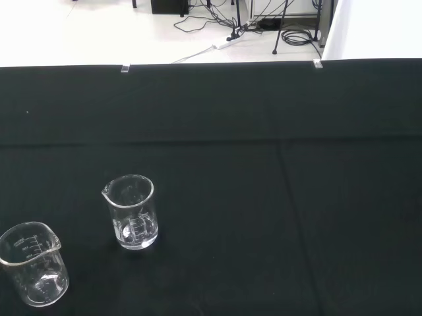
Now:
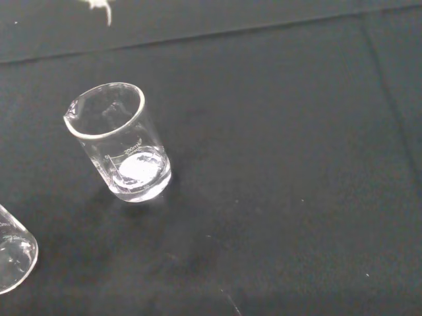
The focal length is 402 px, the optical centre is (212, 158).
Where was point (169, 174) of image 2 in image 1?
[157, 232]
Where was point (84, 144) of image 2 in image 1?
[114, 210]
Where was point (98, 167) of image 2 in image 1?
[115, 225]
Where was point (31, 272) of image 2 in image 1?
[65, 293]
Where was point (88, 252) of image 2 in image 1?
[104, 280]
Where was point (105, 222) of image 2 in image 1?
[114, 262]
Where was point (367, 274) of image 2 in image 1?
[273, 295]
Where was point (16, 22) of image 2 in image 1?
[29, 113]
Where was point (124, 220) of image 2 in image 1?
[128, 261]
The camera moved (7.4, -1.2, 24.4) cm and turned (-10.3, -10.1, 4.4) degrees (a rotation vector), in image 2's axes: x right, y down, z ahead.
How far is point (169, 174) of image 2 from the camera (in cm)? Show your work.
Same point in image 1: (157, 232)
Lens distortion: small
Corrected for the turn = (157, 232) rotated by (10.3, 10.1, -4.4) degrees = (232, 160)
Shift in x = 232 - 169 = 63 px
Pixels from centre = 232 - 212 = 20 px
Depth = (focal length * move right - pixels from centre * move ahead) / shift = (402 * 7.4 - 20 * 24.4) / 63 = (2974.8 - 488) / 63 = 2486.8 / 63 = 39.5 cm
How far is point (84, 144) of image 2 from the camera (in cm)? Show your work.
Same point in image 1: (114, 210)
Lens distortion: small
Corrected for the turn = (114, 210) rotated by (10.3, 10.1, -4.4) degrees = (189, 141)
Shift in x = 189 - 84 = 105 px
Pixels from centre = 189 - 212 = -23 px
Depth = (focal length * move right - pixels from centre * move ahead) / shift = (402 * 7.4 - (-23) * 24.4) / 105 = (2974.8 - (-561.2)) / 105 = 3536 / 105 = 33.7 cm
